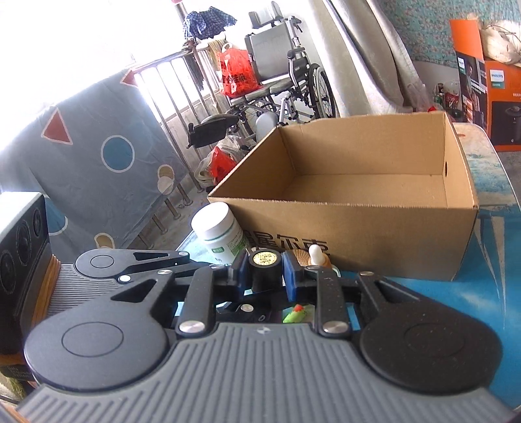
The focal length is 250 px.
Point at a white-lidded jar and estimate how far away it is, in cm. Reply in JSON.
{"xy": [216, 226], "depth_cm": 28.5}
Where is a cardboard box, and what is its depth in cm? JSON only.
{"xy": [382, 191], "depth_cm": 37.8}
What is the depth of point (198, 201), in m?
1.70
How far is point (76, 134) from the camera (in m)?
0.99
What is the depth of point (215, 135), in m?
1.27
